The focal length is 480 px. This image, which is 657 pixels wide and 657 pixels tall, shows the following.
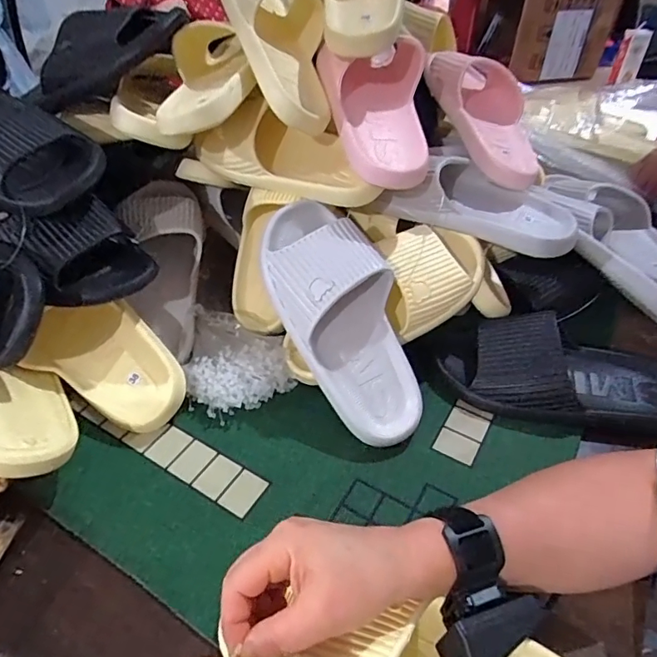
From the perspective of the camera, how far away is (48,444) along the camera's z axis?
40.3cm

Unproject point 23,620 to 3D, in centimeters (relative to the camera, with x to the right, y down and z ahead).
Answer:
(-23.0, 22.1, 37.8)

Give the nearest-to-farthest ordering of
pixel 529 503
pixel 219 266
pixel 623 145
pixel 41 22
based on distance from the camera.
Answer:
pixel 529 503 → pixel 219 266 → pixel 623 145 → pixel 41 22

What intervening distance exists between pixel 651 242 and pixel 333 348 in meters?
0.479

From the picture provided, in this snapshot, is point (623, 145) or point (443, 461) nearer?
point (443, 461)

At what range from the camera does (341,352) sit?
1.589 ft

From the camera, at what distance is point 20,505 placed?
0.435m

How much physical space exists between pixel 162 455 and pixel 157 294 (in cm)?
18.2

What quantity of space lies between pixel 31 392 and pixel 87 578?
175 millimetres

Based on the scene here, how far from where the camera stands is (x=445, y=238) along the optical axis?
55.1cm

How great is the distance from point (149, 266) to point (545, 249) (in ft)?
1.352

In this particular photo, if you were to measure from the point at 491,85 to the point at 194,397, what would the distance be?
21.54 inches

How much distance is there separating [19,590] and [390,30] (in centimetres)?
57.6

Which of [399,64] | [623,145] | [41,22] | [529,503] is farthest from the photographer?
[41,22]

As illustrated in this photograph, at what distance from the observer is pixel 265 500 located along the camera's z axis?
1.441 ft

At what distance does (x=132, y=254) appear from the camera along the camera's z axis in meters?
0.506

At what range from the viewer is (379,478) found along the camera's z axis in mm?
450

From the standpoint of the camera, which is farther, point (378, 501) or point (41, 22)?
point (41, 22)

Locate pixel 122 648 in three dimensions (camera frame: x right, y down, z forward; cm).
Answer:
(-14.8, 23.0, 35.8)

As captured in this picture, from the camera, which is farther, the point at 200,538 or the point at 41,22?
the point at 41,22

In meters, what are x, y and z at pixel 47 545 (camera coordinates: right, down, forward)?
(-0.234, 0.181, 0.416)

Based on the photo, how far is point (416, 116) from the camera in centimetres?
50.7

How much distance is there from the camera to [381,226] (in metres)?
0.581
